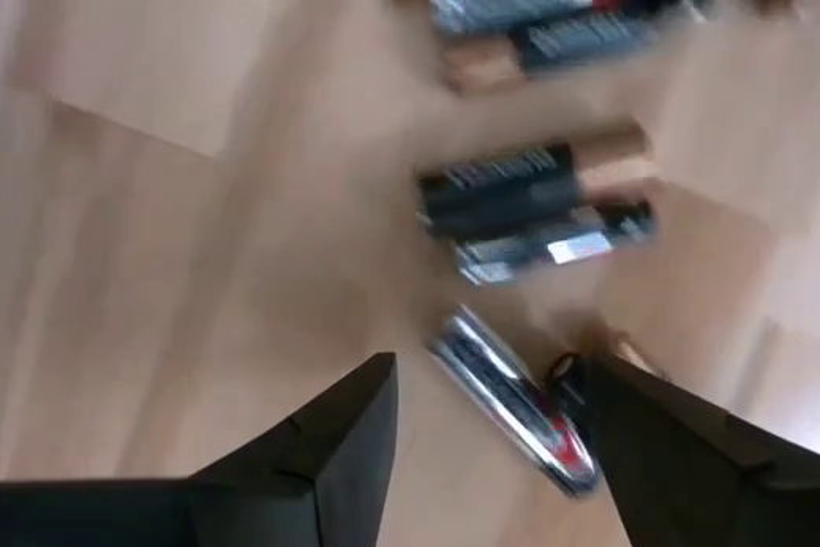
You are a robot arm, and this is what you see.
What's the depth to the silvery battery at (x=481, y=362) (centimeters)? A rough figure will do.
approximately 11 centimeters
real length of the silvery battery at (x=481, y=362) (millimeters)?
approximately 51 millimeters
